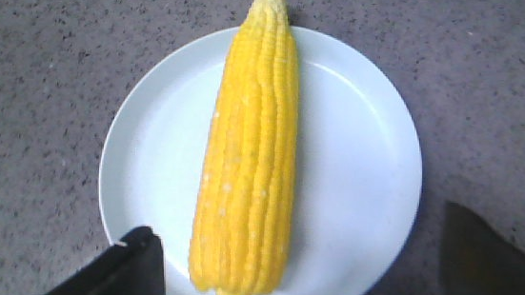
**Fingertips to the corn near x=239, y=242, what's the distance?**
0.118m

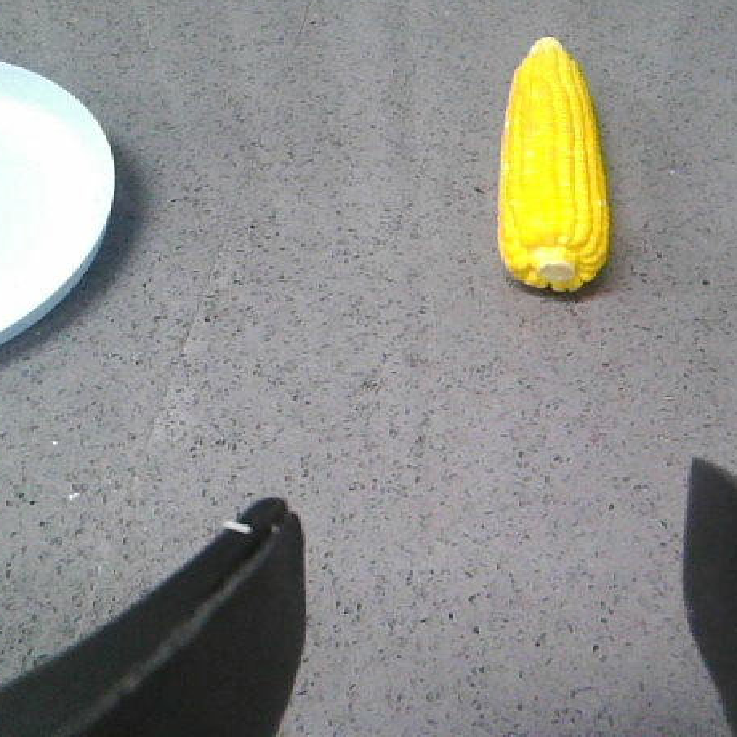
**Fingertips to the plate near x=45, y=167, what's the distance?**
0.392m

